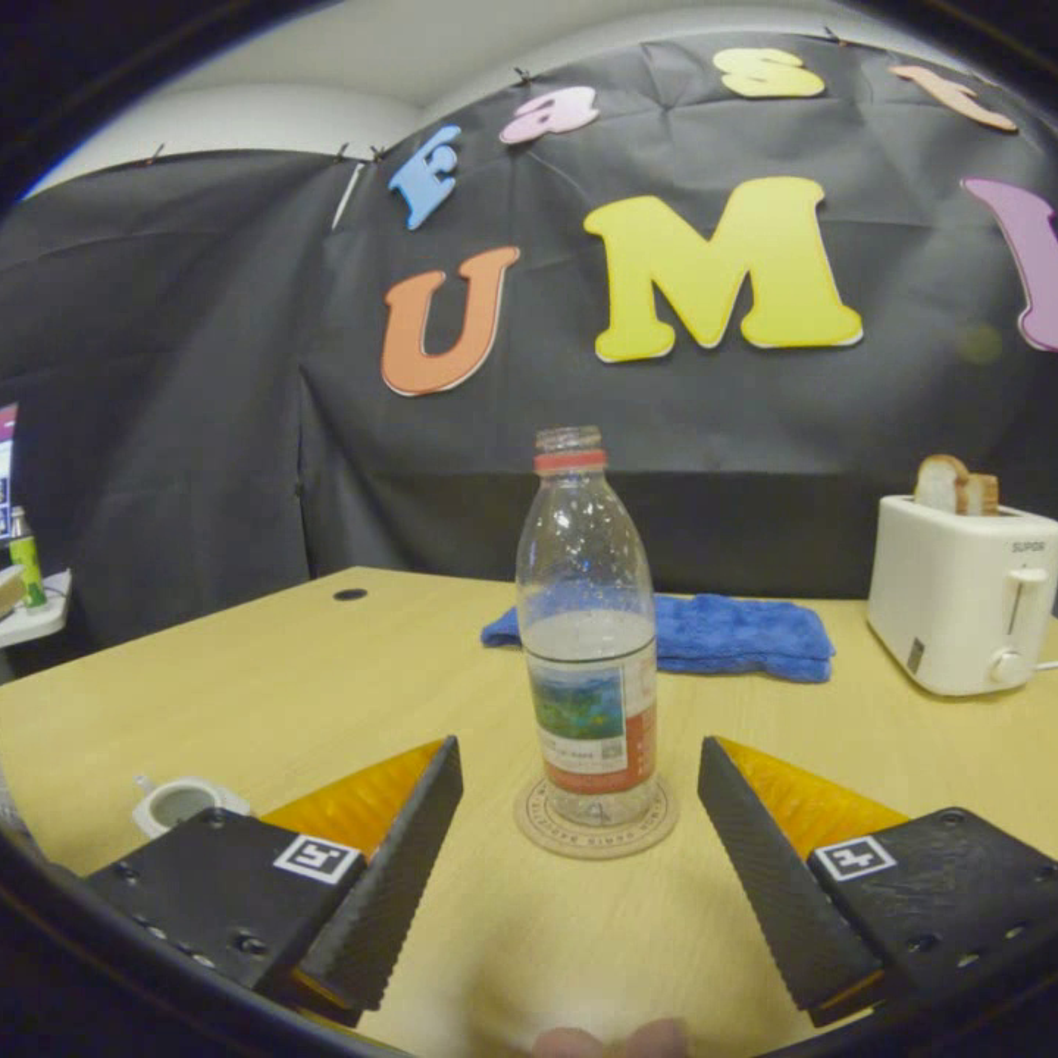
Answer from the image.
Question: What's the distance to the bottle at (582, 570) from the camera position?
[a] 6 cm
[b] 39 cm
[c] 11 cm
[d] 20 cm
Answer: d

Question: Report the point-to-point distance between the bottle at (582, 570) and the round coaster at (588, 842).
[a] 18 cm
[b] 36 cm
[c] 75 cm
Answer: a

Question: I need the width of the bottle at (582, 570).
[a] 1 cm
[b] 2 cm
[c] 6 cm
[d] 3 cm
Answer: c

